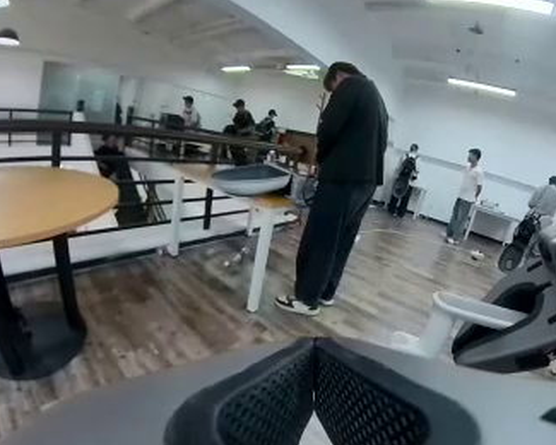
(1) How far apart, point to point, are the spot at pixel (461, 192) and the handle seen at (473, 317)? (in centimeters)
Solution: 467.5 centimeters
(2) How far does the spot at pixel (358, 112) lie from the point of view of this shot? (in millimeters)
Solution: 1323 millimeters
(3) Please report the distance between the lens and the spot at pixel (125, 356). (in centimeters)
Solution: 111.1 centimeters
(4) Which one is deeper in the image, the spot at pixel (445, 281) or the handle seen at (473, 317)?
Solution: the spot at pixel (445, 281)
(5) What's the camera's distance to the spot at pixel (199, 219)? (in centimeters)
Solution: 260.1 centimeters
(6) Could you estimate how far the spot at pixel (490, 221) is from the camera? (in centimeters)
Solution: 446.5 centimeters
